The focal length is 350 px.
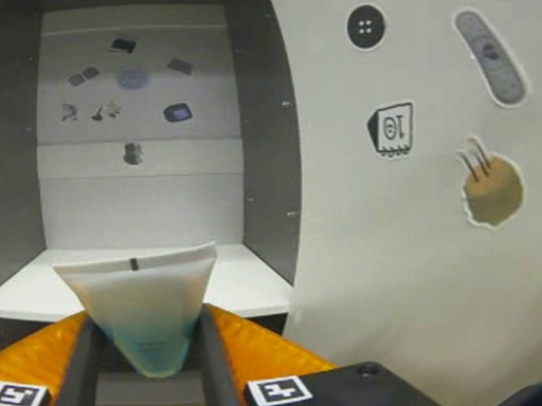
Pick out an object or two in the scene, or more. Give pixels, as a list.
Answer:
- soft pouch (144, 307)
- white shelf (250, 280)

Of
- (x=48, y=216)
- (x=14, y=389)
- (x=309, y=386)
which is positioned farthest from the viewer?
(x=48, y=216)

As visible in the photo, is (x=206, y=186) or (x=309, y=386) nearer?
(x=309, y=386)

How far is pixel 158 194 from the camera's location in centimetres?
62.3

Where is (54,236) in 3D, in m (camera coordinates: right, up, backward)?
(-0.405, -0.078, -0.564)

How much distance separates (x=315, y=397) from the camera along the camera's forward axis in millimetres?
84

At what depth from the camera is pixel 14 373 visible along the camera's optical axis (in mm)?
76

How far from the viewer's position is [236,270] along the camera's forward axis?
52.5cm

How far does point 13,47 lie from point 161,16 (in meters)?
0.300

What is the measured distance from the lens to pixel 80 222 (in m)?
0.579

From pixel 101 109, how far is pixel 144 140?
10.7 cm

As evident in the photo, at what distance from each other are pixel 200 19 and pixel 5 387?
0.719 meters

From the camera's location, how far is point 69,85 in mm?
531

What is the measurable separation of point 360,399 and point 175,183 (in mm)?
597

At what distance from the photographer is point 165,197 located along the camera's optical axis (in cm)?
62.9

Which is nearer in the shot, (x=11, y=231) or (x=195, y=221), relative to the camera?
(x=11, y=231)

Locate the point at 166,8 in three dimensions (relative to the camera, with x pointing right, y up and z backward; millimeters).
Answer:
(-171, 444, -567)

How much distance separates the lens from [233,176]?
26.26 inches
